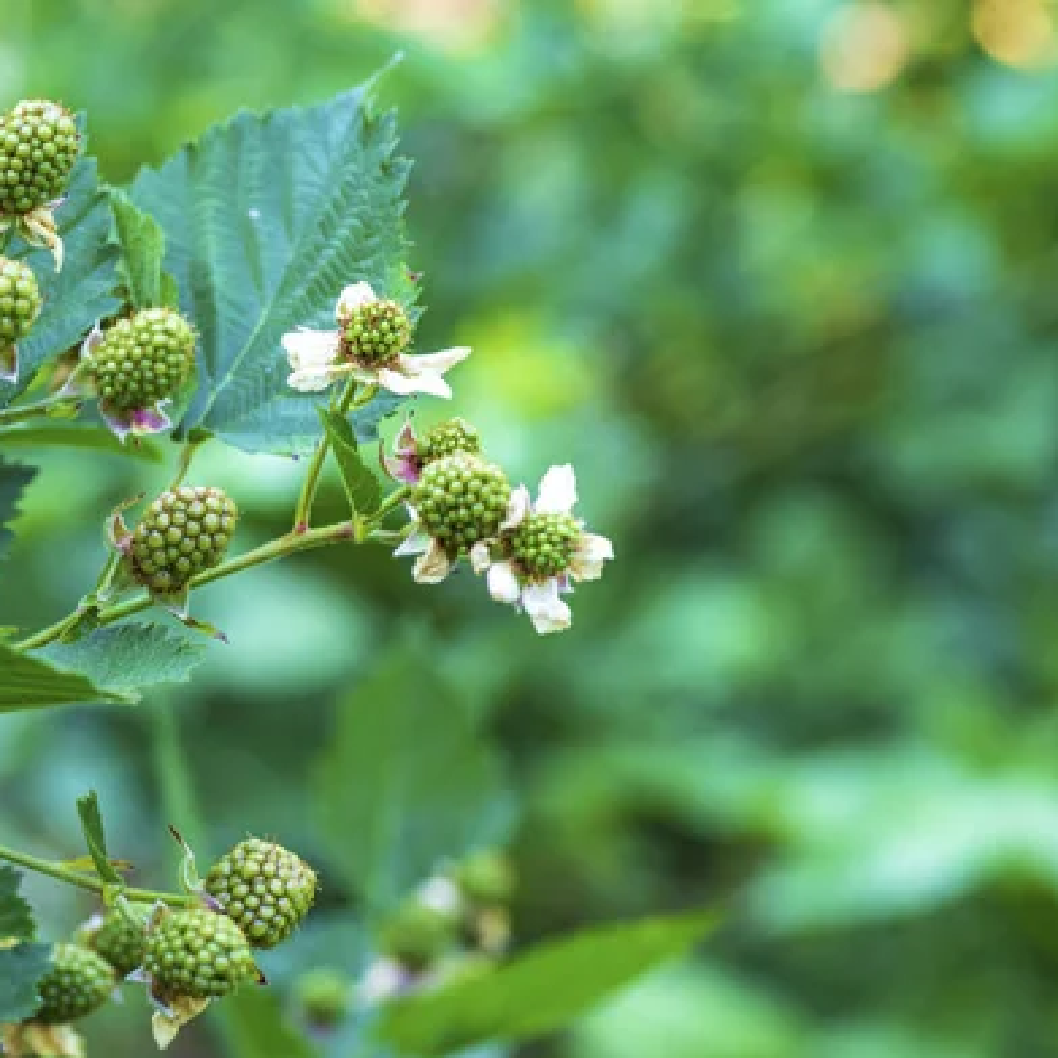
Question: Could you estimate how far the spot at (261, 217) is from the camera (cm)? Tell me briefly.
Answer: Looks like 37.2 cm.

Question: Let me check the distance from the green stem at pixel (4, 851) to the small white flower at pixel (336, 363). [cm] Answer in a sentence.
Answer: It comes to 7.2 cm.

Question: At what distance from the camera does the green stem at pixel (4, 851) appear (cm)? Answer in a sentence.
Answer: The depth is 33.5 cm.

